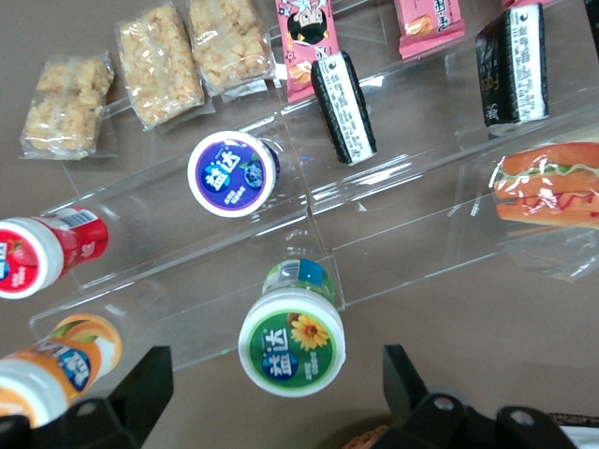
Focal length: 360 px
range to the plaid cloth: Not visible.
